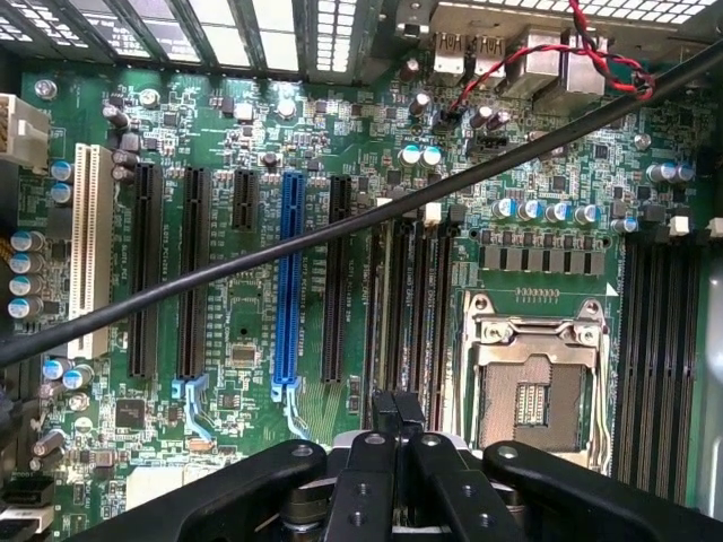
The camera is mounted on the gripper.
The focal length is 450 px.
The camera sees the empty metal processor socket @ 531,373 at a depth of 8 inches.
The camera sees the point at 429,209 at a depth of 7 inches.
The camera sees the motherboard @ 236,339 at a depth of 8 inches.
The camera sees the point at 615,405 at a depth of 8 inches.
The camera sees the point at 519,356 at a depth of 8 inches.
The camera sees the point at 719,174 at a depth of 9 inches.
